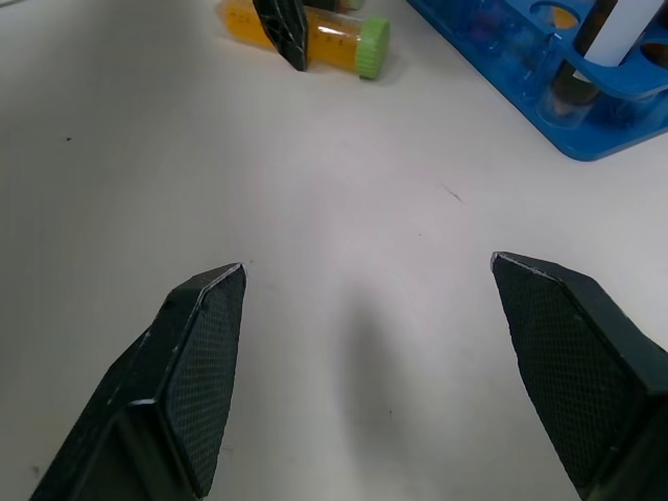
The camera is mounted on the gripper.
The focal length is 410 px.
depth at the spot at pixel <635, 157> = 23.0 cm
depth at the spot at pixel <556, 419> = 7.3 cm
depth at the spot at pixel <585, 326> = 6.6 cm
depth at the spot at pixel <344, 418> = 13.9 cm
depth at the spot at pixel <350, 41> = 23.2 cm
